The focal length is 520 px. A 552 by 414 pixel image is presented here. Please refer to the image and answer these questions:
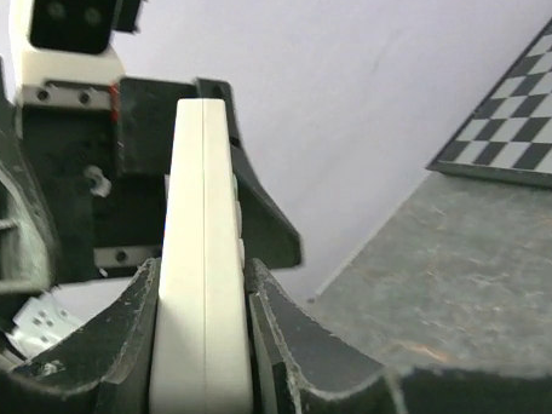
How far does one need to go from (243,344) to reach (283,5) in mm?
718

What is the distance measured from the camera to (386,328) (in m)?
0.60

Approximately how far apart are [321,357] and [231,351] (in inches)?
0.92

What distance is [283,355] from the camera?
0.08 metres

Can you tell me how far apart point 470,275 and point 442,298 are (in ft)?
0.12

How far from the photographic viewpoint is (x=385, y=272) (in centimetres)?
67.7

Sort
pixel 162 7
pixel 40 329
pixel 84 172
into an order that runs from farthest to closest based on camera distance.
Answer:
pixel 162 7 > pixel 40 329 > pixel 84 172

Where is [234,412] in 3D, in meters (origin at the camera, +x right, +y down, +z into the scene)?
(-0.007, 0.036, 0.090)

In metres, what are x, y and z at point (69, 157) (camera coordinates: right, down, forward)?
(-0.101, -0.024, 0.246)

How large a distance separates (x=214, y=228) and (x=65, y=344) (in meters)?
0.06

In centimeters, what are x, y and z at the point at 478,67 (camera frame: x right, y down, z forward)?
(29.4, -20.5, 80.9)

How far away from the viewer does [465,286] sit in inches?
21.53

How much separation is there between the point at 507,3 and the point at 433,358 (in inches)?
21.67

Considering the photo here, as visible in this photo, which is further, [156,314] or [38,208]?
[38,208]

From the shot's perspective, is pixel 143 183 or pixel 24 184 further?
pixel 143 183

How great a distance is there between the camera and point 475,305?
51.9cm

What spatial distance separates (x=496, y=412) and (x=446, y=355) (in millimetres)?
503

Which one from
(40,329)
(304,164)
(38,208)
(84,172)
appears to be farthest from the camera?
(304,164)

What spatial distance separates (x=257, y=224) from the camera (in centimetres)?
21.9

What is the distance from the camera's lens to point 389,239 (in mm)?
730

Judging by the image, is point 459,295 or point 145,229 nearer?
point 145,229

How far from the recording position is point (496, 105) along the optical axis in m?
0.70

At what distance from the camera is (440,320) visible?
1.777ft
